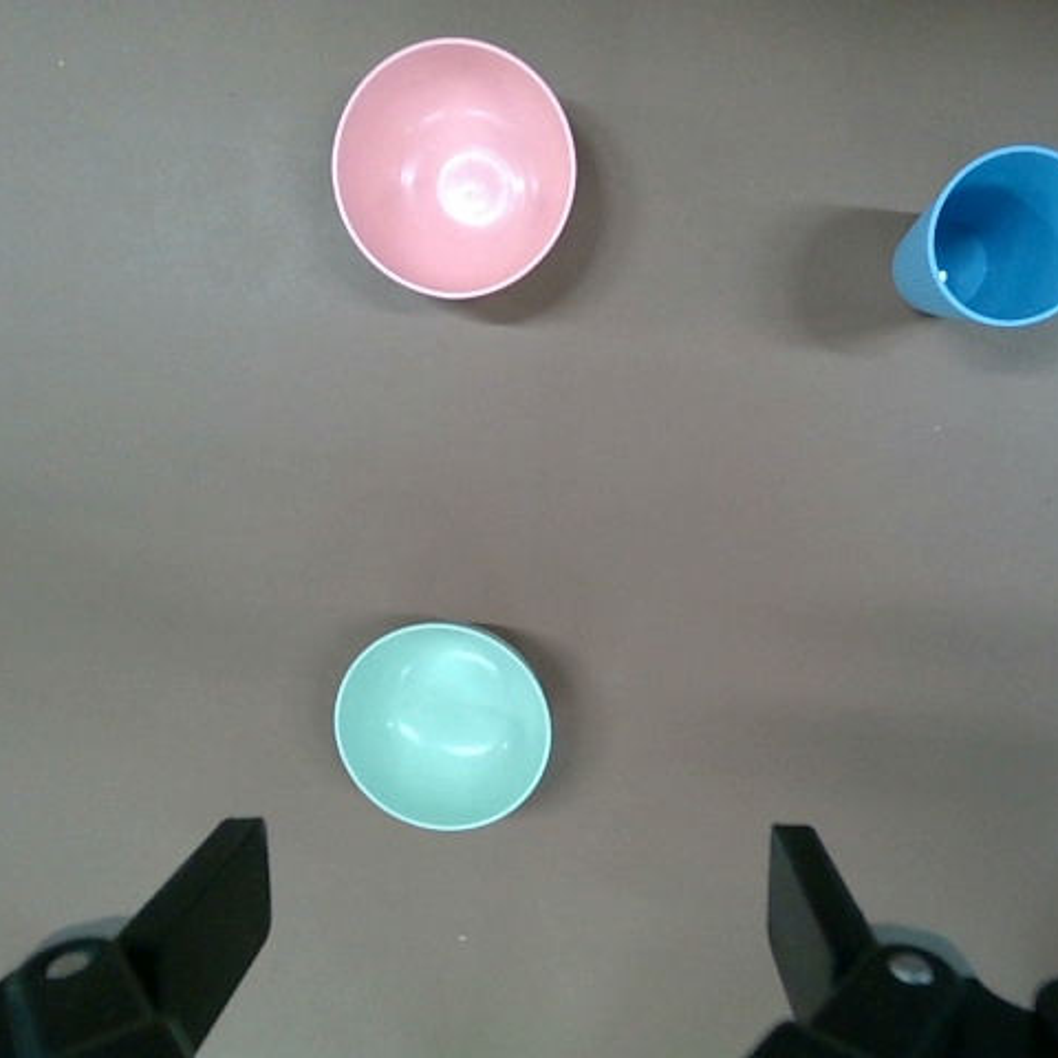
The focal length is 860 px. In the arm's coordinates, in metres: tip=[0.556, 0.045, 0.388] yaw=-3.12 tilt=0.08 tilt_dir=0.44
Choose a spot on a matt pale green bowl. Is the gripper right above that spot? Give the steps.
Matt pale green bowl: pixel (441, 726)
Spot straight below the gripper: (605, 535)
Gap right in the picture ≈ -0.111 m
Gap up in the picture ≈ -0.129 m
Picture right, in the arm's axes = (cos(yaw), sin(yaw)) = (cos(-3.12), sin(-3.12)) = (-1.000, -0.022)
Picture up, in the arm's axes = (-sin(yaw), cos(yaw)) = (0.022, -1.000)
Move = gap right × picture right + gap up × picture up = -0.111 × (-1.000, -0.022) + (-0.129) × (0.022, -1.000) = (0.108, 0.131) m
New position = tip + move = (0.556, 0.045) + (0.108, 0.131) = (0.664, 0.176) m
Distance to move = √(0.108² + 0.131²) = 0.170 m
Lined up (within 0.02 m)? 0.170 ≥ 0.02, so no
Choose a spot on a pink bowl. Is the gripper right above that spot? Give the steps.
Pink bowl: pixel (452, 148)
Spot straight below the gripper: (605, 535)
Gap right in the picture ≈ -0.087 m
Gap up in the picture ≈ 0.235 m
Picture right, in the arm's axes = (cos(yaw), sin(yaw)) = (cos(-3.12), sin(-3.12)) = (-1.000, -0.022)
Picture up, in the arm's axes = (-sin(yaw), cos(yaw)) = (0.022, -1.000)
Move = gap right × picture right + gap up × picture up = -0.087 × (-1.000, -0.022) + 0.235 × (0.022, -1.000) = (0.092, -0.233) m
New position = tip + move = (0.556, 0.045) + (0.092, -0.233) = (0.648, -0.188) m
Distance to move = √(0.092² + (-0.233)²) = 0.251 m
Lined up (within 0.02 m)? 0.251 ≥ 0.02, so no
